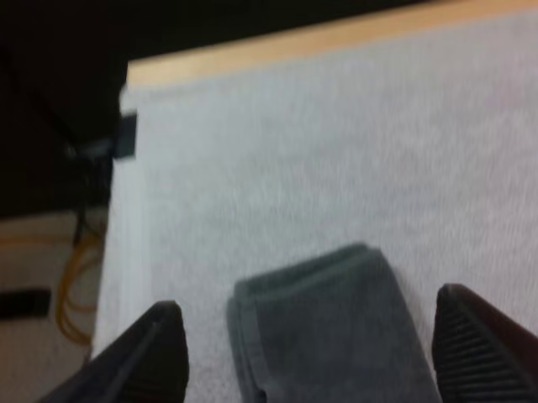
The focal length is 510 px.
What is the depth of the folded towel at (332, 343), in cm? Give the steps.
Physical size ≈ 15.5 cm
Edge pixels: (238, 374), (411, 318)
Size in the image = sqrt((411 - 238)^2 + (374 - 318)^2) = 182 px
Depth = focal length * physical size / size in the image = 510 * 15.5 / 182 = 43.4 cm
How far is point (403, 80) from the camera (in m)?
0.595
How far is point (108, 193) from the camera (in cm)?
63.9
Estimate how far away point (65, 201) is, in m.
1.334
